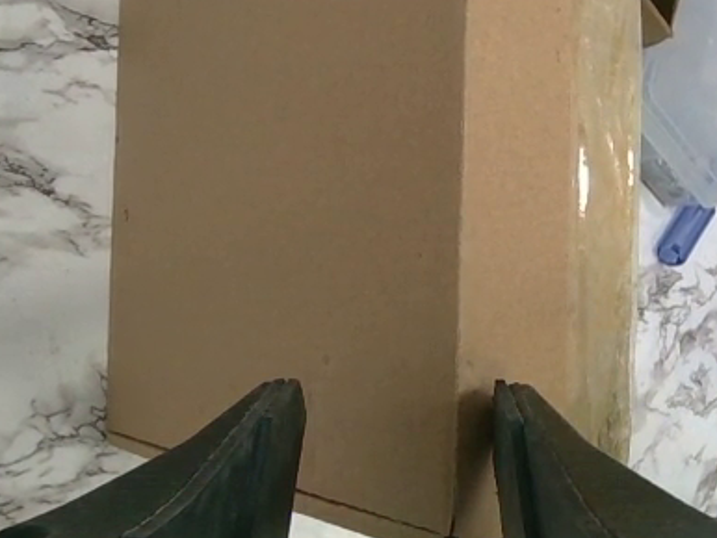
In this photo, does the surface at 703,19 lie less than 70 cm from the point the shot was taken from?
[A] No
[B] Yes
B
Of the surface at 576,204 and the surface at 155,307, which sits deeper in the scene?
[A] the surface at 576,204
[B] the surface at 155,307
B
distance from camera to the surface at 409,310?
[A] 15.6 cm
[B] 7.2 cm
A
Which is the more distant of the surface at 156,60 and the surface at 428,446?
[A] the surface at 428,446
[B] the surface at 156,60
B
